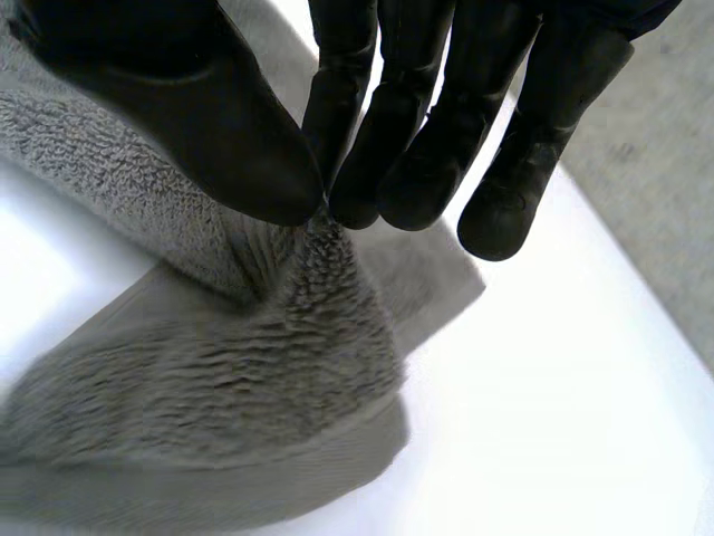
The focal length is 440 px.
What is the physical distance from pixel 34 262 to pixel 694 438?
1.836 ft

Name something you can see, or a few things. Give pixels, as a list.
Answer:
- towel (278,356)

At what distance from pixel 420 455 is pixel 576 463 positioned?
0.474ft

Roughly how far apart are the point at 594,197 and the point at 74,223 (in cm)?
61.7

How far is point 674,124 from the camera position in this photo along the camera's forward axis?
52.5cm

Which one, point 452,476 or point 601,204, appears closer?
point 452,476

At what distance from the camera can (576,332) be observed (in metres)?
0.397

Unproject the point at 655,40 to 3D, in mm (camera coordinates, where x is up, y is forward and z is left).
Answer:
(268, 521, -362)

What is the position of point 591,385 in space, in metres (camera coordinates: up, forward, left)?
(-0.102, 0.365, -0.200)

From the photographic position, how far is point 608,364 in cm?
40.2

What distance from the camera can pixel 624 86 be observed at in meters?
0.551

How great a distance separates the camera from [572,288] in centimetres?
44.2

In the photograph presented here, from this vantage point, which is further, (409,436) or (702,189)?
(702,189)

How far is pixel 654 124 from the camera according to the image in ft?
1.764

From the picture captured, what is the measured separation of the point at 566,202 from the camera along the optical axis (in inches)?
22.01

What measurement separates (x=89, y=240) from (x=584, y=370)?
1.223 feet

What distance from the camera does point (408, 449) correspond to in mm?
231

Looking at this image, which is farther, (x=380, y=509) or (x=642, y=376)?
(x=642, y=376)
